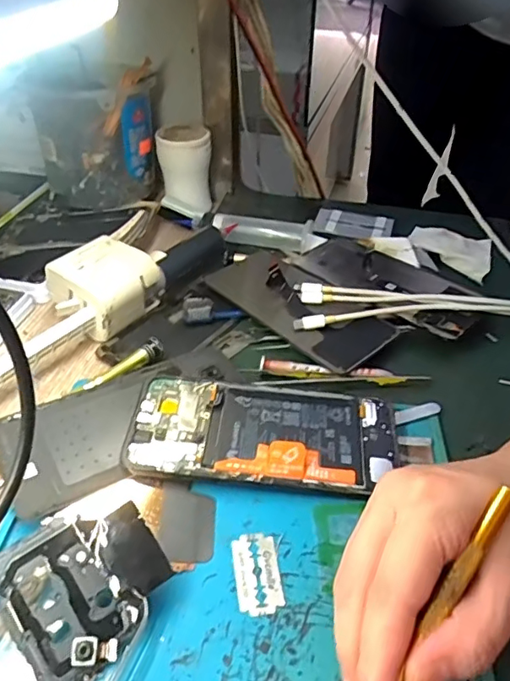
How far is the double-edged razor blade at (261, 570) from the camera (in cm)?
27.7
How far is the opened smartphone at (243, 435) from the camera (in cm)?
33.4
